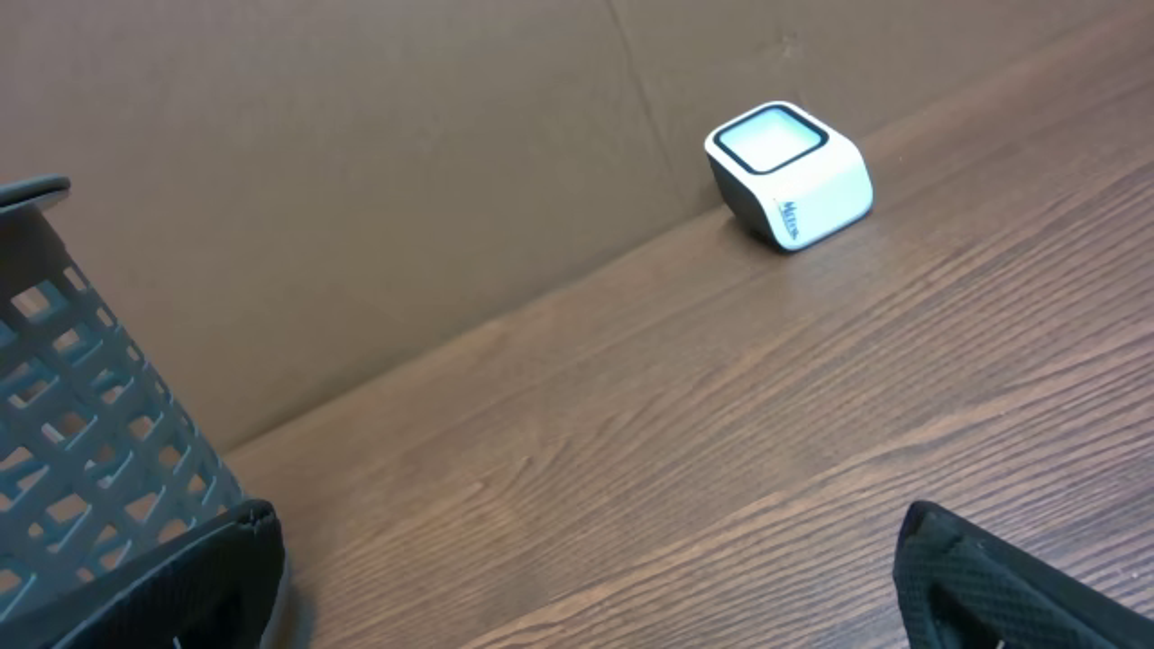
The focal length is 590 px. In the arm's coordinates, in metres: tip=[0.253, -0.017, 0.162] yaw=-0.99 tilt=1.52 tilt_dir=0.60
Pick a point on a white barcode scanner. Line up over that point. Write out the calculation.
White barcode scanner: at (790, 175)
Where the gripper would land: below the picture
Gap right in the picture ≈ 0.136 m
Gap up in the picture ≈ 0.394 m
Picture right, in the arm's axes = (cos(yaw), sin(yaw)) = (cos(-0.99), sin(-0.99)) = (0.549, -0.836)
Picture up, in the arm's axes = (-sin(yaw), cos(yaw)) = (0.836, 0.549)
Move = gap right · picture right + gap up · picture up = 0.136 · (0.549, -0.836) + 0.394 · (0.836, 0.549) = (0.404, 0.103) m
Target = tip + move = (0.253, -0.017) + (0.404, 0.103) = (0.657, 0.086) m
Distance to move = √(0.404² + 0.103²) = 0.417 m
Lined up before moving (within 0.02 m)? 0.417 ≥ 0.02, so no
